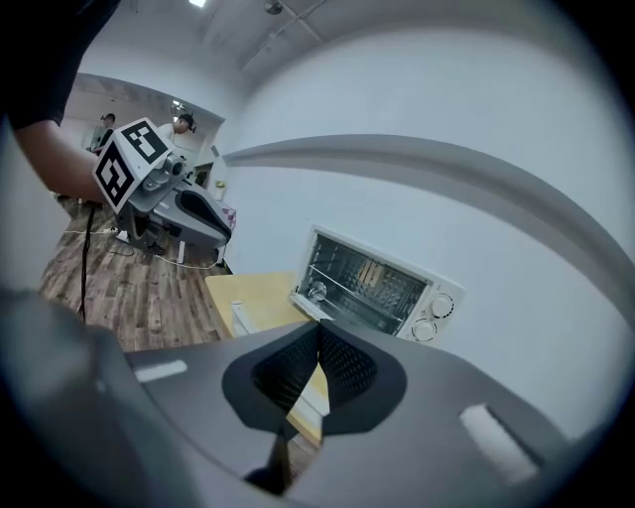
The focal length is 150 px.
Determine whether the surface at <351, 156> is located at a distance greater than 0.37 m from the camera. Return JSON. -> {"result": true}
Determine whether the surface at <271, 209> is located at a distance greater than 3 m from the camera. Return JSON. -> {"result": false}
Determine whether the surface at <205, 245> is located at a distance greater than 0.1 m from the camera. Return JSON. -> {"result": true}
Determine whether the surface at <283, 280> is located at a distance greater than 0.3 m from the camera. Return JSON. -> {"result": true}
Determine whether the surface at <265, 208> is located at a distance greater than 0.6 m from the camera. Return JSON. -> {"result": true}
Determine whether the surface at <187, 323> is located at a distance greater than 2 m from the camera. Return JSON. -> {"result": false}
